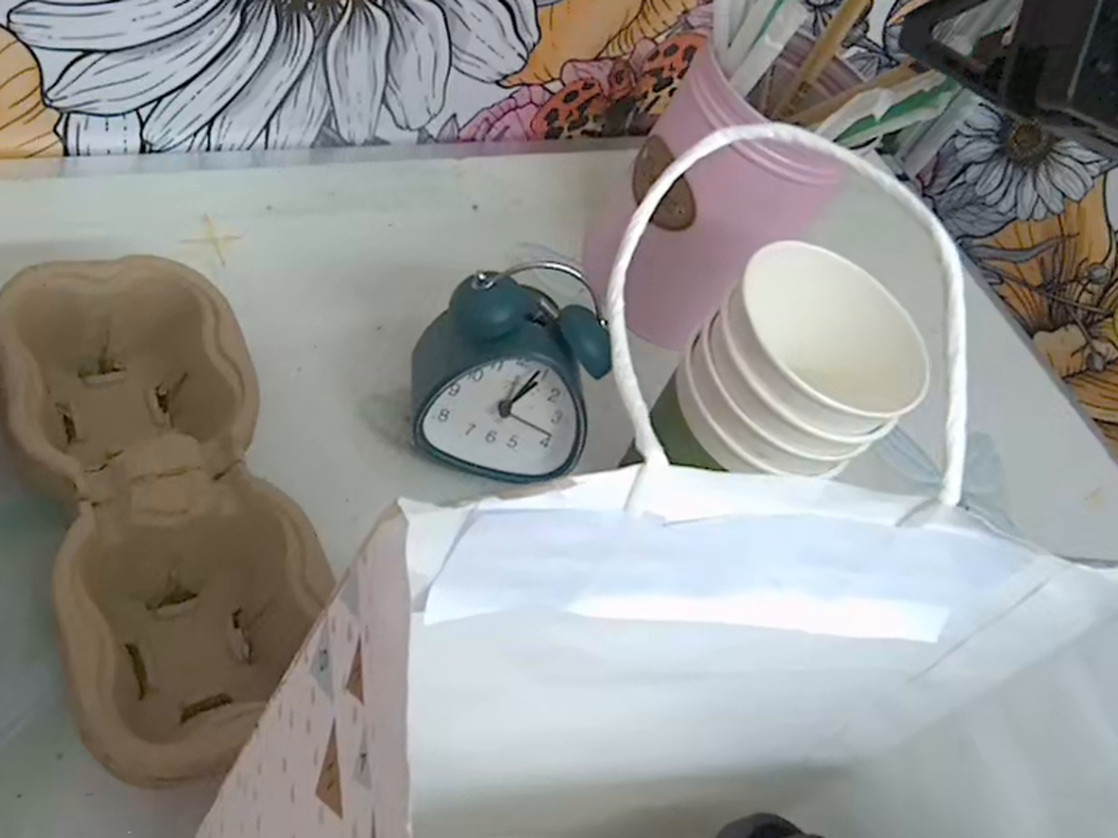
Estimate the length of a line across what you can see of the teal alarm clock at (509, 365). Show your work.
True size ≈ 8.2 cm
Edges: (420, 336), (582, 389)
Apparent size = sqrt((582 - 420)^2 + (389 - 336)^2) = 170 px
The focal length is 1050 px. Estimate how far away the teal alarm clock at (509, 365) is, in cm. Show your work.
Distance from the camera = focal length * true size / apparent size = 1050 * 8.2 / 170 = 50.6 cm
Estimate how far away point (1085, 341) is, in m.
0.82
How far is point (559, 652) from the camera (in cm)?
27.0
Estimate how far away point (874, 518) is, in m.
0.24
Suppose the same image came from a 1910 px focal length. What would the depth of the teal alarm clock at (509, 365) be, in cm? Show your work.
Distance from the camera = focal length * true size / apparent size = 1910 * 8.2 / 170 = 92.1 cm
